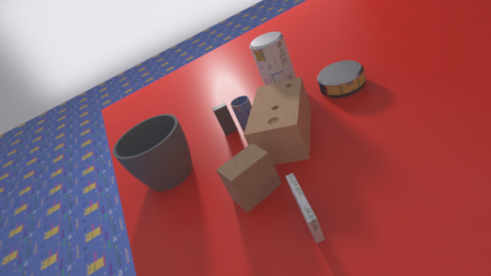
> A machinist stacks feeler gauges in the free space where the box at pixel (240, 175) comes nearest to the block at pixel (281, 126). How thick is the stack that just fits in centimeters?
1.6
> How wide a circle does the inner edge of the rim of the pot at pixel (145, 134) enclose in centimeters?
10.6
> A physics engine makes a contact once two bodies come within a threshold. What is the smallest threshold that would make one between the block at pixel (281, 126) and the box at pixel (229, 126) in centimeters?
5.9
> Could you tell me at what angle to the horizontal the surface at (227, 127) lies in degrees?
90
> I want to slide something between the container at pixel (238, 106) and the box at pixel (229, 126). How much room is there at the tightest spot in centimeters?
0.7
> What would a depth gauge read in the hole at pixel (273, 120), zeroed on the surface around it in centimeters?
0.3
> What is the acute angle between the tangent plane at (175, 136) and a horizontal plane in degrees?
89
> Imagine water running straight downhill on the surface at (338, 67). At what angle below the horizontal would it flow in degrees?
0
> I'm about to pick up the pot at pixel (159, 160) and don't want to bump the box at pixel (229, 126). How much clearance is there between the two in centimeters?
6.5
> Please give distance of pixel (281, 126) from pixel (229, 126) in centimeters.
17.5
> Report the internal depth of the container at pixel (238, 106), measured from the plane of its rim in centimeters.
5.1
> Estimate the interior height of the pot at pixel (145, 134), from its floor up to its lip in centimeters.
8.8
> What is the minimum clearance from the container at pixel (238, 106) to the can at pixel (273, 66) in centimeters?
5.7
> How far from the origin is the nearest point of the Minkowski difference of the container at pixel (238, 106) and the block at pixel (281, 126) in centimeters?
1.9
